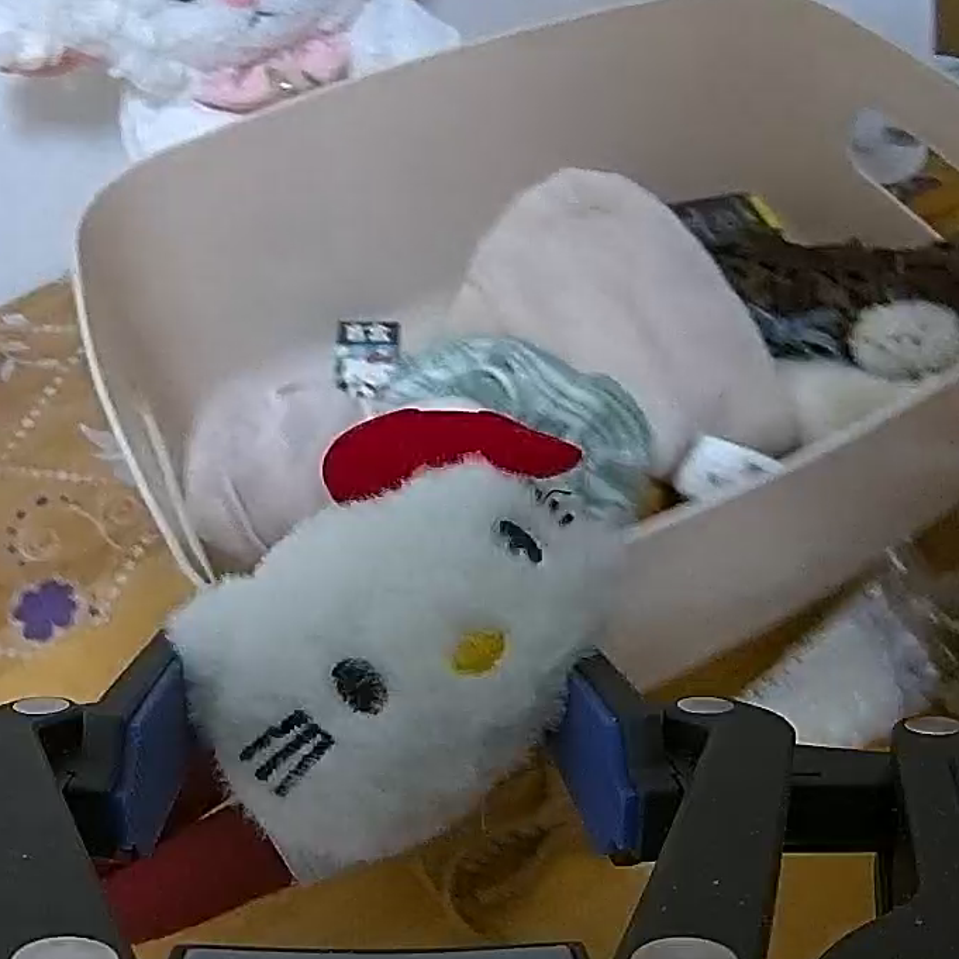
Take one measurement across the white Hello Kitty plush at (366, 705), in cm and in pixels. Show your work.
Real span ≈ 4.6 cm
Edges: (229, 579), (477, 807)
Apparent span = √((477 − 229)² + (807 − 579)²) = 337 px
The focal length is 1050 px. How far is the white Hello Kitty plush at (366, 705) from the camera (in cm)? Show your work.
Distance from the camera = focal length × real span ÷ apparent span = 1050 × 4.6 ÷ 337 = 14.3 cm
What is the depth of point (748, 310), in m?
0.338
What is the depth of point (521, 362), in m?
0.292
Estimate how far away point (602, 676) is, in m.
0.128
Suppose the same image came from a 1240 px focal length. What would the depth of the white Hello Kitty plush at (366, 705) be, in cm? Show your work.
Distance from the camera = focal length × real span ÷ apparent span = 1240 × 4.6 ÷ 337 = 16.9 cm
